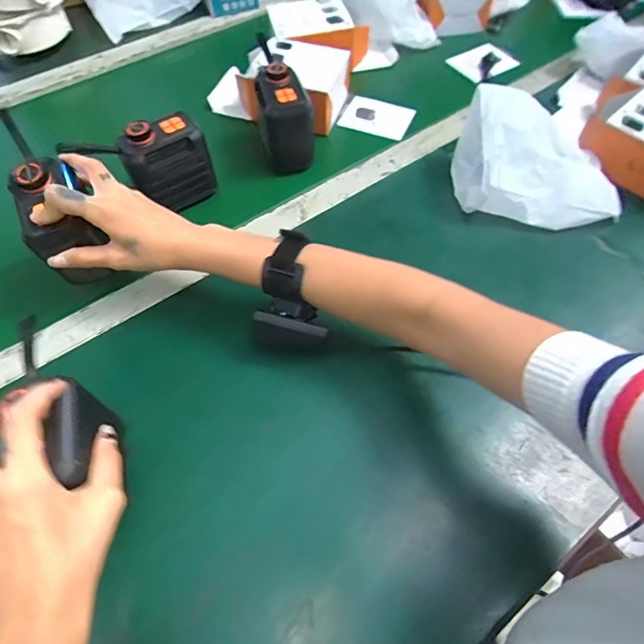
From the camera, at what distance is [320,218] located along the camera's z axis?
0.514 metres

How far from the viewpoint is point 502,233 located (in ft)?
1.646

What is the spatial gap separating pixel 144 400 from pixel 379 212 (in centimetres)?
32.6

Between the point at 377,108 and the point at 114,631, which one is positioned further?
the point at 377,108

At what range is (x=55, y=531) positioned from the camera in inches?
9.49

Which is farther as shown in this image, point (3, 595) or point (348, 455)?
point (348, 455)

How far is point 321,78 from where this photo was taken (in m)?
0.597

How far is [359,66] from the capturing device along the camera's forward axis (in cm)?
71.8

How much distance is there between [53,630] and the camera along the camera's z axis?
22.6cm

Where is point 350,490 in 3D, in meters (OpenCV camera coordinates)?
(0.028, 0.166, 0.430)

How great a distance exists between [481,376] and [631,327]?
0.277 m

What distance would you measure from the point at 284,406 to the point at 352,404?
0.067m

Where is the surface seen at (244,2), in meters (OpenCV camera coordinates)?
(-0.134, -0.554, 0.755)

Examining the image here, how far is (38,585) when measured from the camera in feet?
0.751

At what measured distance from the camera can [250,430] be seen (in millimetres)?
422

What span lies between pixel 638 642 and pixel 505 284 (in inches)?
14.61

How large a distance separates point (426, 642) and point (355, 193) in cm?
46.2

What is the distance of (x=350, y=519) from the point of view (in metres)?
0.429

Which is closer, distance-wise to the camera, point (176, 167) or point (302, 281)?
point (302, 281)

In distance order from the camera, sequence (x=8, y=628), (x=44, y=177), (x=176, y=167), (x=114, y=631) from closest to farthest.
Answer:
(x=8, y=628)
(x=114, y=631)
(x=44, y=177)
(x=176, y=167)

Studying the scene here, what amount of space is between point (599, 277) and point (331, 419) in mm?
330

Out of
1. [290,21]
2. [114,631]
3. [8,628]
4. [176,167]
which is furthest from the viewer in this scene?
[290,21]

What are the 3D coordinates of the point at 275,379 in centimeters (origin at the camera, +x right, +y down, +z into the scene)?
(-4.5, 5.6, 42.3)
